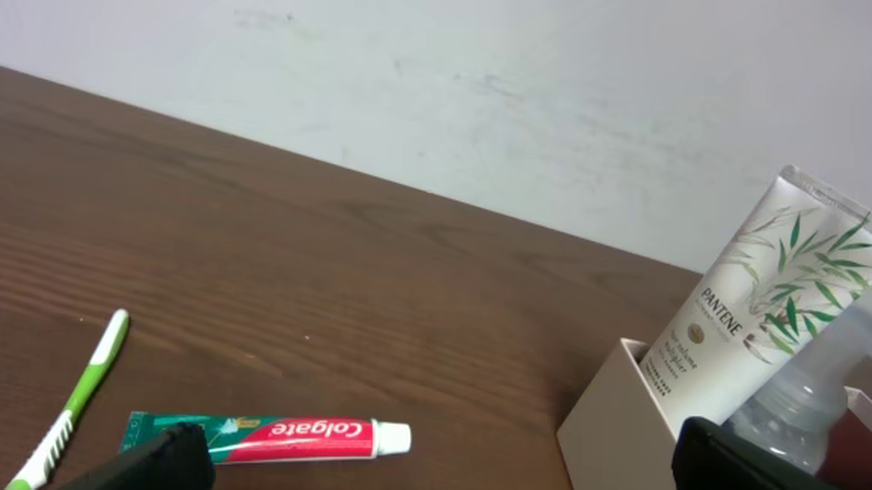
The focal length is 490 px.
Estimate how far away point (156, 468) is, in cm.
7.8
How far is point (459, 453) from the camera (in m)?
0.302
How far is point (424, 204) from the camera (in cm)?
58.9
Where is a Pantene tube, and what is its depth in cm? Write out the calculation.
Position in the image: (810, 249)
Endpoints: (708, 271), (805, 344)
Apparent size = √((805 - 708)² + (344 - 271)²) = 121 px
Actual size ≈ 5.4 cm
Depth = focal length × actual size / apparent size = 490 × 5.4 / 121 = 21.9 cm
